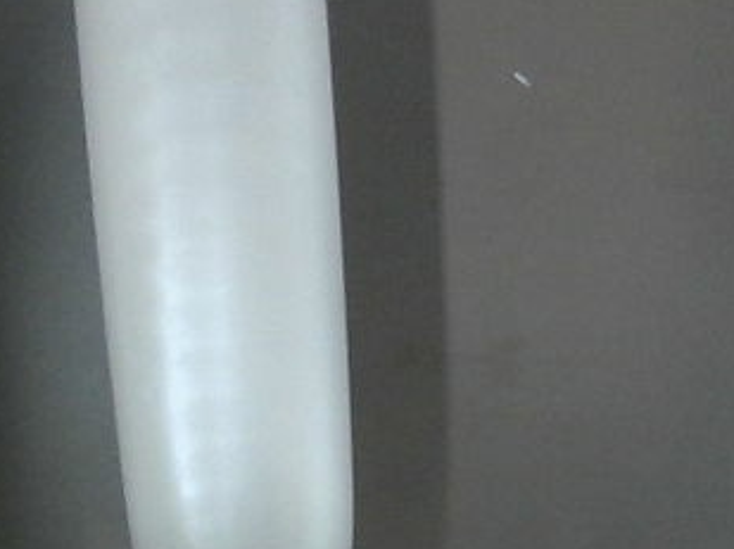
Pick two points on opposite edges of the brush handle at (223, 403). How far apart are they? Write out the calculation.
Real span ≈ 3.7 cm
Edges: (117, 412), (346, 394)
Apparent span = √((346 − 117)² + (412 − 394)²) = 230 px
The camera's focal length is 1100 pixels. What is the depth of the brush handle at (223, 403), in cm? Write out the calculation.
Distance from the camera = focal length × real span / apparent span = 1100 × 3.7 / 230 = 17.7 cm
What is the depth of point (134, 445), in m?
0.172
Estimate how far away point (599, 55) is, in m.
0.215
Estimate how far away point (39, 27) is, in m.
0.219
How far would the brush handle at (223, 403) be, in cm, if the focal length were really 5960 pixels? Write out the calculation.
Distance from the camera = focal length × real span / apparent span = 5960 × 3.7 / 230 = 95.9 cm
